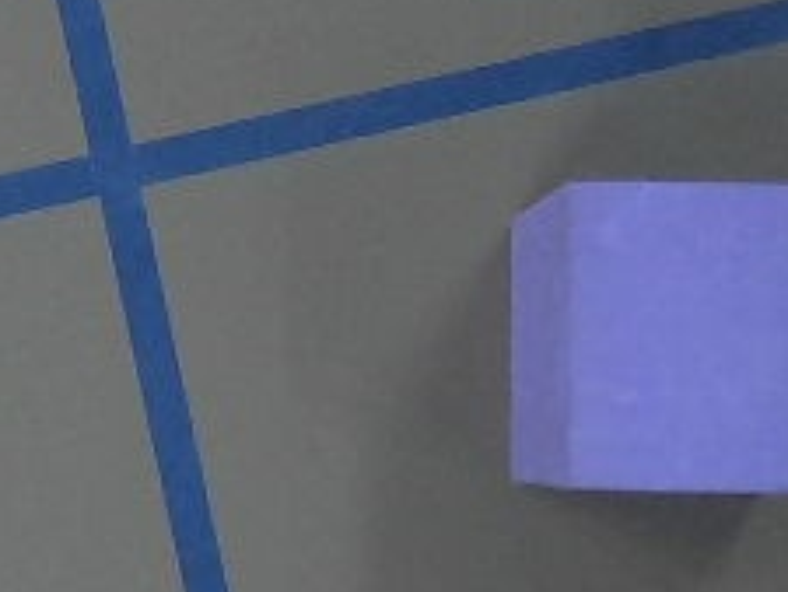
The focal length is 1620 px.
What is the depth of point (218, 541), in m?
0.376
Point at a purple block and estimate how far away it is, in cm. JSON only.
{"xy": [691, 324], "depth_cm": 31.1}
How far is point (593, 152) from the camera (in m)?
0.378
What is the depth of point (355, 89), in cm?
37.8
